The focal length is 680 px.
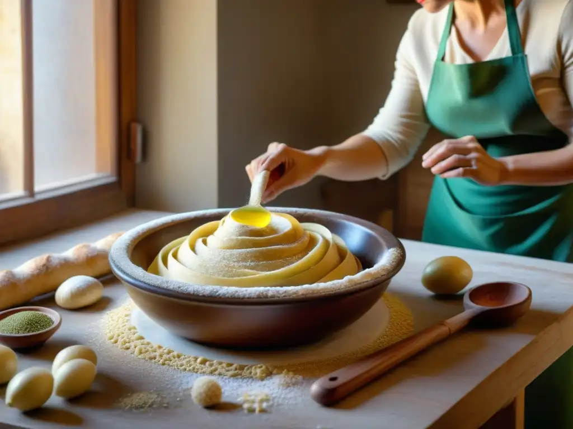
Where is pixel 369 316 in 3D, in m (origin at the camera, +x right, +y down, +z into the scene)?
(0.12, 0.14, 0.95)

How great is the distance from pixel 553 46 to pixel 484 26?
17 centimetres

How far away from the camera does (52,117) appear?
59.9 inches

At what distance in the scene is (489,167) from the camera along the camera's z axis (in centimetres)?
120

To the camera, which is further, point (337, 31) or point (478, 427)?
point (337, 31)

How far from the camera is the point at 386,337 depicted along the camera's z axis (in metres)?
0.88

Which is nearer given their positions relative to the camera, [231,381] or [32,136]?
[231,381]

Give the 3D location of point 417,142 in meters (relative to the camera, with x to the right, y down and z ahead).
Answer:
(0.31, -0.17, 1.63)

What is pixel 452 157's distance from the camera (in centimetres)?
113

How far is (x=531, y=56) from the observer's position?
4.49 feet

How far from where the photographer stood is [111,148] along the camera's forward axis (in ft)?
5.49

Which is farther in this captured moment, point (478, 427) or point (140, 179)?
point (140, 179)

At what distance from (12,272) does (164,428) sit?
1.41 feet

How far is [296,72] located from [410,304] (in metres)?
1.19

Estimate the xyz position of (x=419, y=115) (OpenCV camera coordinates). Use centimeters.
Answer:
(31, -23, 160)

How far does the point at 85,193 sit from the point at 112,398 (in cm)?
91

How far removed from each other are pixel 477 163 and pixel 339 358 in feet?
1.64

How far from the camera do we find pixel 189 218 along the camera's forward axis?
3.51 feet

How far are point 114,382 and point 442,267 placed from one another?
1.69ft

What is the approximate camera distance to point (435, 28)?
60.2 inches

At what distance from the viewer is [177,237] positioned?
1.04 m

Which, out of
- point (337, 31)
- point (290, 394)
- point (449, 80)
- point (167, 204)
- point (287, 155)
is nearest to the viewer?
point (290, 394)

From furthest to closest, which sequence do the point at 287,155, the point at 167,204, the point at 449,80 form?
the point at 167,204
the point at 449,80
the point at 287,155
